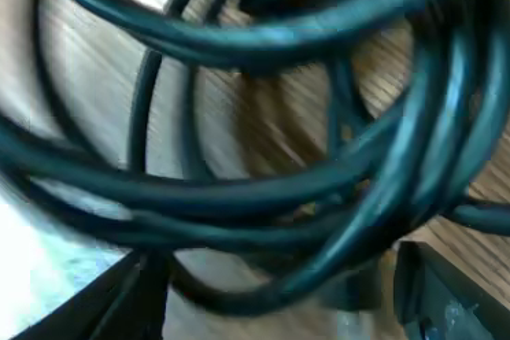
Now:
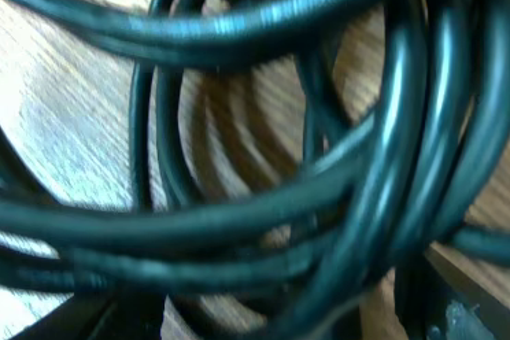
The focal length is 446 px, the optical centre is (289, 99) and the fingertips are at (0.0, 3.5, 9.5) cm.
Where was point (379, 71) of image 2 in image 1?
[395, 74]
